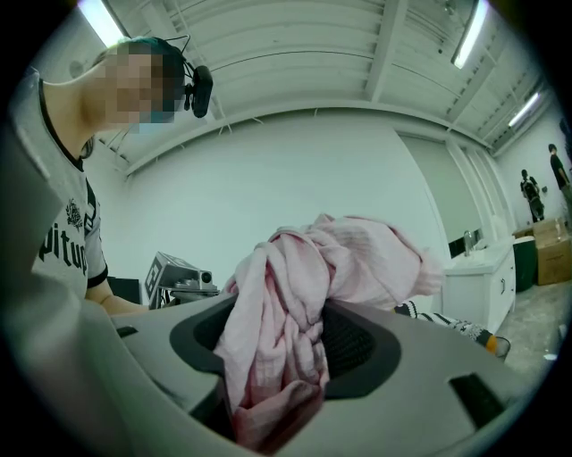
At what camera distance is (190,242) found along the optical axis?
2.838 feet

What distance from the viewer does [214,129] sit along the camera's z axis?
1.409 meters

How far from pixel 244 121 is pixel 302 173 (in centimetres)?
116.2

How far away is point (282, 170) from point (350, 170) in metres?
0.551

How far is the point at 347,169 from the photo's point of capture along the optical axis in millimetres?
991

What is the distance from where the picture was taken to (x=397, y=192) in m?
0.881

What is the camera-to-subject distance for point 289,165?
1.056 m

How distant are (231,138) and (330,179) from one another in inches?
46.99

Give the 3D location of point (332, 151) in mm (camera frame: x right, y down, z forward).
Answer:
(412, -683, 1072)

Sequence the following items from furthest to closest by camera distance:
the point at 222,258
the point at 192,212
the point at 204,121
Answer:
the point at 204,121
the point at 192,212
the point at 222,258

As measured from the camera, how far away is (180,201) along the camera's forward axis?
1065 mm

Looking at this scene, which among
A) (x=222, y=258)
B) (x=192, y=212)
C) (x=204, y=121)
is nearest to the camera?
(x=222, y=258)

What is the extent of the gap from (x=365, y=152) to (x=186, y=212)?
167.8cm

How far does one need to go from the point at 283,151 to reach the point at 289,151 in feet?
0.161

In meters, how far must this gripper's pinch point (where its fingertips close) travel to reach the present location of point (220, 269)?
0.811

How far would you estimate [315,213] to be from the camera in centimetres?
86.5

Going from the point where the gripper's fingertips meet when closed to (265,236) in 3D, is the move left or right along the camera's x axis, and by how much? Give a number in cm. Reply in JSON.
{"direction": "left", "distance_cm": 12.2}

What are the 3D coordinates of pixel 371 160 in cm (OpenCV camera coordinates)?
(75.0, -60.0, 100.7)

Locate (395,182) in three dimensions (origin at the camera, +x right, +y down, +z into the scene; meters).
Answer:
(0.905, -0.378, 0.912)

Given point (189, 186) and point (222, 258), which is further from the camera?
point (189, 186)

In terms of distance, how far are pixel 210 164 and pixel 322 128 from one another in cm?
121.2

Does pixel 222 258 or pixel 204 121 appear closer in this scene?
pixel 222 258

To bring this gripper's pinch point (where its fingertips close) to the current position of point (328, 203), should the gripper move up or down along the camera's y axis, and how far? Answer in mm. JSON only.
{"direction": "up", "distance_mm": 219}

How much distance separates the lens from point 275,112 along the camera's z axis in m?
1.231

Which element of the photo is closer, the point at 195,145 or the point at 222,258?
the point at 222,258

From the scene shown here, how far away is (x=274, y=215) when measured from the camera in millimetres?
877

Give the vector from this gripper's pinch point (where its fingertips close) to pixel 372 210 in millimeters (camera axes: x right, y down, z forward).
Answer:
(597, -175, 728)
